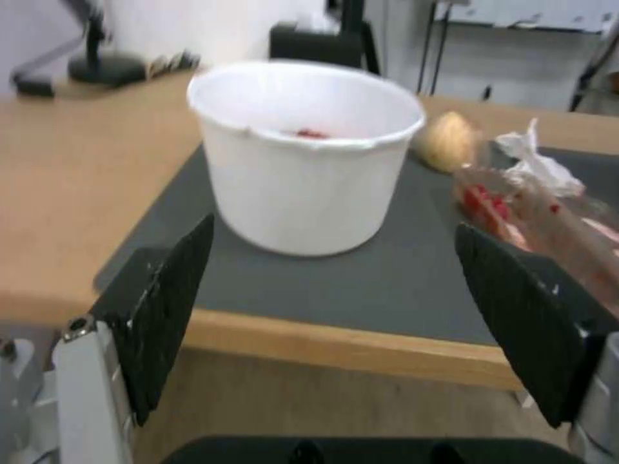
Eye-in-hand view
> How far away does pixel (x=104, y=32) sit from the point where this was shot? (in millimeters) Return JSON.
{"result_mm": 613}
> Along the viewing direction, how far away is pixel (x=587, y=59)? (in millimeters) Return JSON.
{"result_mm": 2718}
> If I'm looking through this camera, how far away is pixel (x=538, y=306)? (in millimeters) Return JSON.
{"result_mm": 84}
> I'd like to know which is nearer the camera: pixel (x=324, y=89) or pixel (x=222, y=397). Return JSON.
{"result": "pixel (x=324, y=89)"}
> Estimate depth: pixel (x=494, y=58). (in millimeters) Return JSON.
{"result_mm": 2754}
